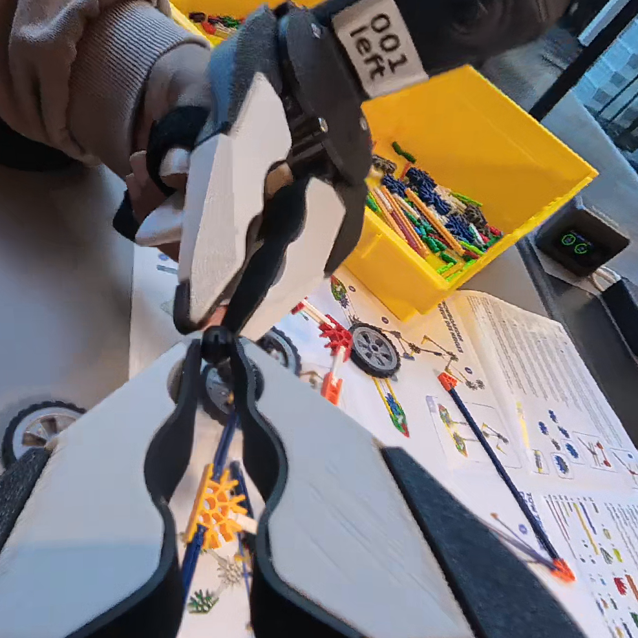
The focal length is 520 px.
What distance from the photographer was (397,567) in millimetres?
72

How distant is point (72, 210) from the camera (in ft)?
1.049

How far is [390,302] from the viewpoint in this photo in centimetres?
43.0

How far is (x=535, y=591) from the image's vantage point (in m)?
0.072

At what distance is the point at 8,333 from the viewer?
23.8cm

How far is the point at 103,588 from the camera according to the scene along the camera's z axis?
0.200ft

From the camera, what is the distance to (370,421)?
0.338m

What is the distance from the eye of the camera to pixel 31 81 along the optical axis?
27.8cm

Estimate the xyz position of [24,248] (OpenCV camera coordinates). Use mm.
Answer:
(-169, -40, 279)

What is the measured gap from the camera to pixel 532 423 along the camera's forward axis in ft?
1.417
